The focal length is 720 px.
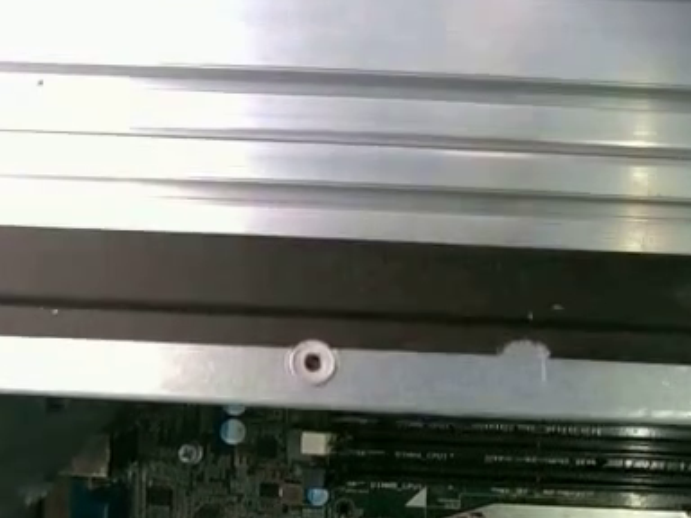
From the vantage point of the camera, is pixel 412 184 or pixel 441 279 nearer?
pixel 441 279

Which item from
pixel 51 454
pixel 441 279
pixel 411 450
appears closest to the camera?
pixel 441 279

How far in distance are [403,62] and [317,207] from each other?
60 millimetres

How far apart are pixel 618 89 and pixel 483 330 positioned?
0.209m

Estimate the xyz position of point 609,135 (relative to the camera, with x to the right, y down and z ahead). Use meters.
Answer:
(0.094, -0.044, 0.256)

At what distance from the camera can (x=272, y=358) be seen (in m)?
0.077

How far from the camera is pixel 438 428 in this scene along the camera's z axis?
0.723ft

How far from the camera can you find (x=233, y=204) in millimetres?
257

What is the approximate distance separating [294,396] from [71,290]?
2.7cm

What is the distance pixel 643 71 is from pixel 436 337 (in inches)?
8.55

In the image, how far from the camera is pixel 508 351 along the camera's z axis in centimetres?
7.6

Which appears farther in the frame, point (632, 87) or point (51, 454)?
point (632, 87)

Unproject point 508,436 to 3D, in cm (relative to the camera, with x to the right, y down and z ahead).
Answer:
(5.1, 5.5, 21.8)

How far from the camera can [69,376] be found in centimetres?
7.8

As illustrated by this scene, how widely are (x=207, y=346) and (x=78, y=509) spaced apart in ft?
0.535

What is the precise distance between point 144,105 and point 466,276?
208 millimetres

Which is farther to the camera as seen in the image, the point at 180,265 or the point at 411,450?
the point at 411,450

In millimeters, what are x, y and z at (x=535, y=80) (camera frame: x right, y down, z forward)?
(67, -63, 257)

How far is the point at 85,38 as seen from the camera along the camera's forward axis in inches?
10.24

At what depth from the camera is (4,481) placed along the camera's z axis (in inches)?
5.32

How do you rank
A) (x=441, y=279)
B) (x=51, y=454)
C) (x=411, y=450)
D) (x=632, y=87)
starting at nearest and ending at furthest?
1. (x=441, y=279)
2. (x=51, y=454)
3. (x=411, y=450)
4. (x=632, y=87)

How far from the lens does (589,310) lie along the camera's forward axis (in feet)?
0.248

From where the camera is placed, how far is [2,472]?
0.130 meters
